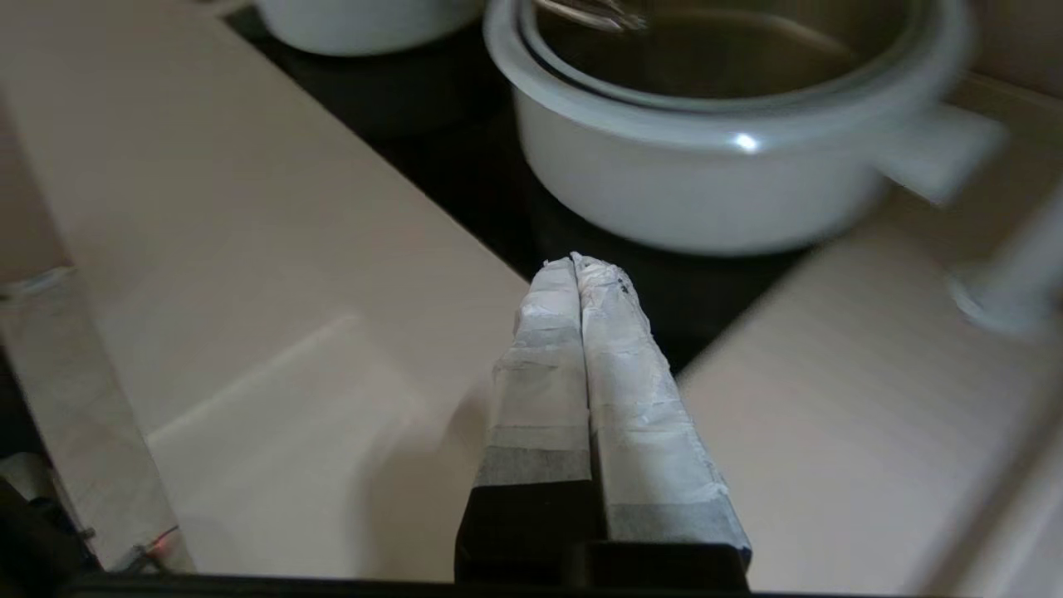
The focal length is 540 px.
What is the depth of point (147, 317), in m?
0.41
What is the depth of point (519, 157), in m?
0.50
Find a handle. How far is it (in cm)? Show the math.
Position in the image: (932, 150)
Edge pixels: (900, 183), (965, 111)
Size in pixels = sqrt((965 - 900)**2 + (183 - 111)**2) = 97 px
Physical size ~ 6.0 cm
Depth = focal length * physical size / size in pixels = 540 * 6.0 / 97 = 33.4 cm
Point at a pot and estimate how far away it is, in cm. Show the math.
Position in the image: (334, 27)
Edge pixels: (269, 28), (459, 28)
Size in pixels = 459 - 269 = 190 px
Physical size ~ 22.7 cm
Depth = focal length * physical size / size in pixels = 540 * 22.7 / 190 = 64.5 cm
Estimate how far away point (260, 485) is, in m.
0.33
